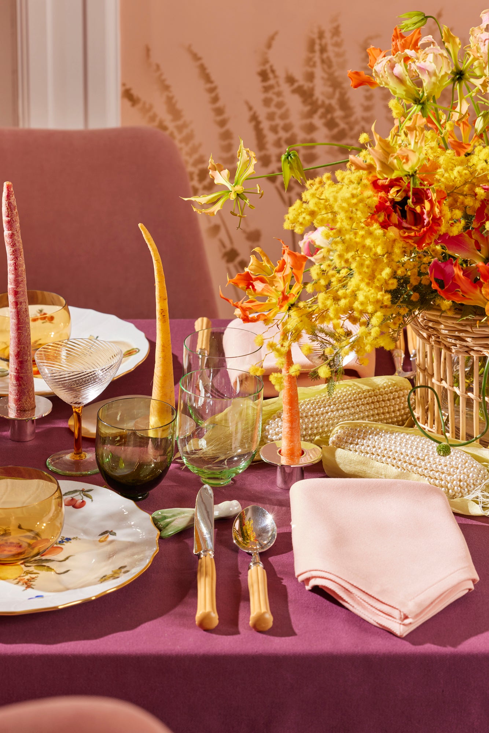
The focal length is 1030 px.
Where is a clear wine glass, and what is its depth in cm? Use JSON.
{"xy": [77, 390], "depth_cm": 128.7}
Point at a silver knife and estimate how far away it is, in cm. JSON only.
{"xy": [205, 558], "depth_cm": 108.6}
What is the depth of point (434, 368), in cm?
128.5
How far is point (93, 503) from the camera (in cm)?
117.9
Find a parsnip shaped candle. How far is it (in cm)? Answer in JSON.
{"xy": [161, 340], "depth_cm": 134.3}
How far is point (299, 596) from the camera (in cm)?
106.4
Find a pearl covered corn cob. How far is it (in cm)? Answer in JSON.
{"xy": [341, 407], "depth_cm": 137.8}
